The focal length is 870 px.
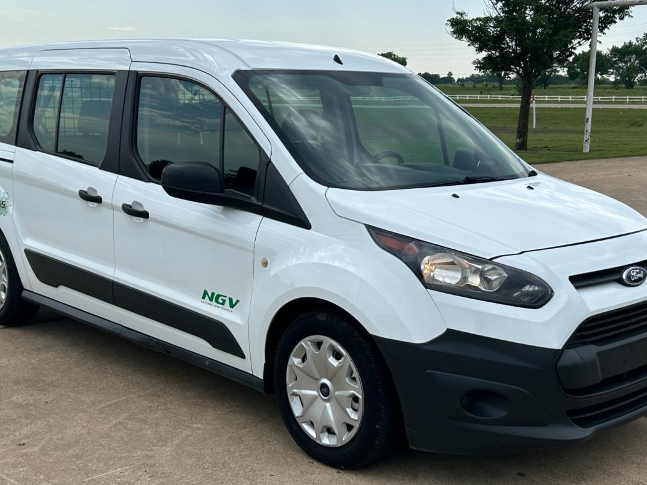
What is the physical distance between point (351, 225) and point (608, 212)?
4.36 ft

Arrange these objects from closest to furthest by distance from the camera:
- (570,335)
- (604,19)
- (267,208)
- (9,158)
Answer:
(570,335) → (267,208) → (9,158) → (604,19)

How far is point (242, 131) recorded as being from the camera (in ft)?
13.8

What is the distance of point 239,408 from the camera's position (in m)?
4.64

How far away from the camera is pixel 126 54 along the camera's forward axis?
16.3 ft

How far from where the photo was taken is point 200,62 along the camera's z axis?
14.7 feet

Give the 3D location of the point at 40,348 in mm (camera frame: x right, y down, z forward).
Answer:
(-1862, 695, 5697)

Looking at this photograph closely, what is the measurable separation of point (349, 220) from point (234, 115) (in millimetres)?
923

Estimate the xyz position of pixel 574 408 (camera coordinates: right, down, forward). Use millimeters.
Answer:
(991, 658, 3452)

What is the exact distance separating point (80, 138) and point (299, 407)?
7.48 ft

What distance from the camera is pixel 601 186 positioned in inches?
563

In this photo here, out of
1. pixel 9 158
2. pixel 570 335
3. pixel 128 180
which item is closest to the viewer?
pixel 570 335

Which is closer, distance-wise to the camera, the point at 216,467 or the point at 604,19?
the point at 216,467

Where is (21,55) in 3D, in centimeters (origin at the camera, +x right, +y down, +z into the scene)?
(-206, -127, 592)

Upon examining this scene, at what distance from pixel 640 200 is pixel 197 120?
32.5 ft

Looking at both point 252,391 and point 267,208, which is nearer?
point 267,208

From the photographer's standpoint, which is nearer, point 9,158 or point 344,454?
point 344,454

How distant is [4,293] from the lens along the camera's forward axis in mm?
6012

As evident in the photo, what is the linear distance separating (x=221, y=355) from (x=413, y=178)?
1.30m

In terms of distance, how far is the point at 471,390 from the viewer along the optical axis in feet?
11.2

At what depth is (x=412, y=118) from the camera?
480 centimetres

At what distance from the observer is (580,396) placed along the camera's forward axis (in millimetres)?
3455

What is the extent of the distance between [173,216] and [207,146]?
40cm
